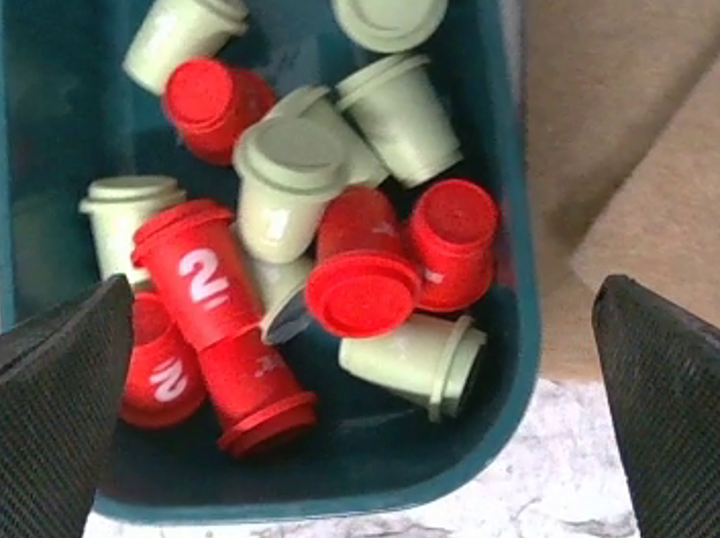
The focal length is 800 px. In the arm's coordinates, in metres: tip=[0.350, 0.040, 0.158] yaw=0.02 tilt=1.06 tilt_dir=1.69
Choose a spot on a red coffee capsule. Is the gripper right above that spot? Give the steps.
Red coffee capsule: at (364, 284)
Where the gripper would land: (422, 323)
Gap right in the picture ≈ -0.015 m
Gap up in the picture ≈ 0.011 m
Picture right, in the arm's axes = (cos(yaw), sin(yaw)) = (cos(0.02), sin(0.02)) = (1.000, 0.020)
Picture up, in the arm's axes = (-sin(yaw), cos(yaw)) = (-0.020, 1.000)
Move = gap right × picture right + gap up × picture up = -0.015 × (1.000, 0.020) + 0.011 × (-0.020, 1.000) = (-0.015, 0.011) m
Target = tip + move = (0.350, 0.040) + (-0.015, 0.011) = (0.335, 0.051) m
Distance to move = √((-0.015)² + 0.011²) = 0.019 m
Lined up (within 0.02 m)? 0.019 < 0.02, so yes
